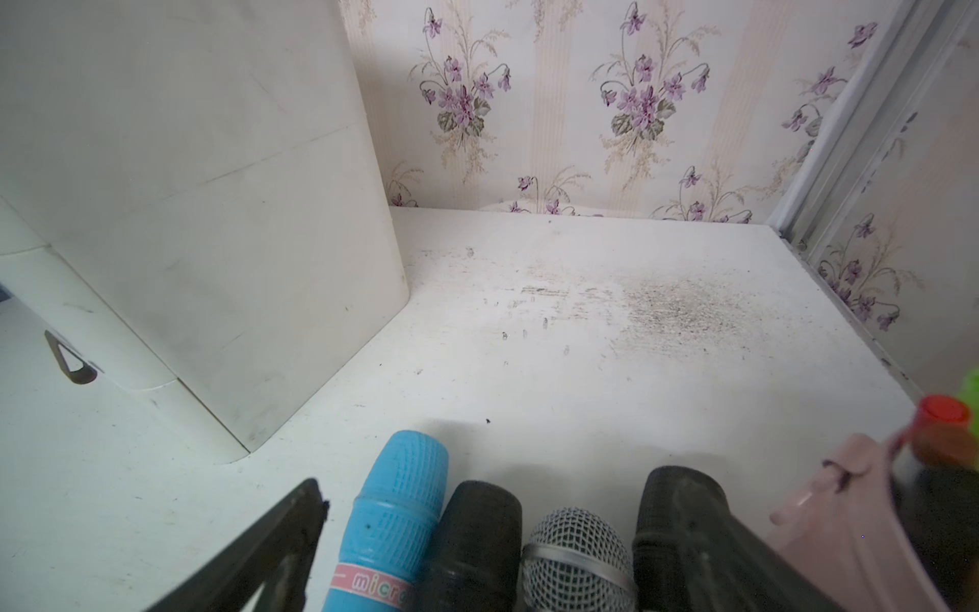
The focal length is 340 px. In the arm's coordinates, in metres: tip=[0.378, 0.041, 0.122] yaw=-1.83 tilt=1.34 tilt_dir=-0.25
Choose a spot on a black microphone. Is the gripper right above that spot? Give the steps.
Black microphone: pixel (477, 529)
Going straight down, the gripper lands at: (500, 586)
Offset right in the image: about -0.010 m
Offset up in the image: about 0.019 m
Image right, in the arm's axes = (cos(yaw), sin(yaw)) = (cos(-1.83), sin(-1.83)) = (-0.256, -0.967)
Image up, in the arm's axes = (-sin(yaw), cos(yaw)) = (0.967, -0.256)
Move = offset right * image right + offset up * image up = -0.010 * (-0.256, -0.967) + 0.019 * (0.967, -0.256) = (0.021, 0.005) m
Target = tip + move = (0.378, 0.041) + (0.021, 0.005) = (0.399, 0.046) m
Length of the move = sqrt(0.021^2 + 0.005^2) = 0.022 m
Lined up (within 0.02 m)? 0.022 >= 0.02, so no
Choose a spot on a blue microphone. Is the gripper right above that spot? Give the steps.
Blue microphone: pixel (394, 509)
Going straight down, the gripper lands at: (500, 586)
Offset right in the image: about -0.051 m
Offset up in the image: about 0.027 m
Image right, in the arm's axes = (cos(yaw), sin(yaw)) = (cos(-1.83), sin(-1.83)) = (-0.256, -0.967)
Image up, in the arm's axes = (-sin(yaw), cos(yaw)) = (0.967, -0.256)
Move = offset right * image right + offset up * image up = -0.051 * (-0.256, -0.967) + 0.027 * (0.967, -0.256) = (0.039, 0.042) m
Target = tip + move = (0.378, 0.041) + (0.039, 0.042) = (0.417, 0.083) m
Length of the move = sqrt(0.039^2 + 0.042^2) = 0.057 m
Lined up (within 0.02 m)? 0.057 >= 0.02, so no
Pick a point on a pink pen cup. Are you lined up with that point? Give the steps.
Pink pen cup: pixel (858, 509)
Going straight down, the gripper lands at: (500, 586)
Offset right in the image: about 0.110 m
Offset up in the image: about 0.003 m
Image right, in the arm's axes = (cos(yaw), sin(yaw)) = (cos(-1.83), sin(-1.83)) = (-0.256, -0.967)
Image up, in the arm's axes = (-sin(yaw), cos(yaw)) = (0.967, -0.256)
Move = offset right * image right + offset up * image up = 0.110 * (-0.256, -0.967) + 0.003 * (0.967, -0.256) = (-0.025, -0.107) m
Target = tip + move = (0.378, 0.041) + (-0.025, -0.107) = (0.353, -0.066) m
Length of the move = sqrt((-0.025)^2 + (-0.107)^2) = 0.110 m
Lined up (within 0.02 m)? 0.110 >= 0.02, so no
